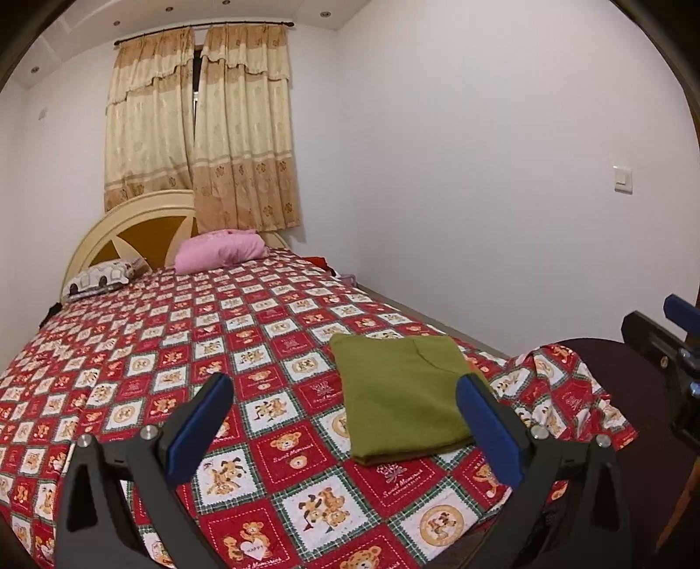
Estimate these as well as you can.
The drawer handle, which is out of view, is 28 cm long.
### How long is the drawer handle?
28 cm

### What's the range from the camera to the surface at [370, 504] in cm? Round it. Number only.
22

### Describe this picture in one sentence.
A gripper with blue-padded fingers is held over a bed with a red and white teddy bear patterned cover, where a folded green cloth lies near a white wall.

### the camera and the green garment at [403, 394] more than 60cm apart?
no

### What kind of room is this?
A bedroom

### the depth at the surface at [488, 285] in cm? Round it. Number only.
119

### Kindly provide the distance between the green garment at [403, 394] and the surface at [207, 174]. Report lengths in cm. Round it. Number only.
184

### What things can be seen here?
A bed with a patterned cover, pillows, a folded green cloth, curtains, a light switch and gripper fingers.

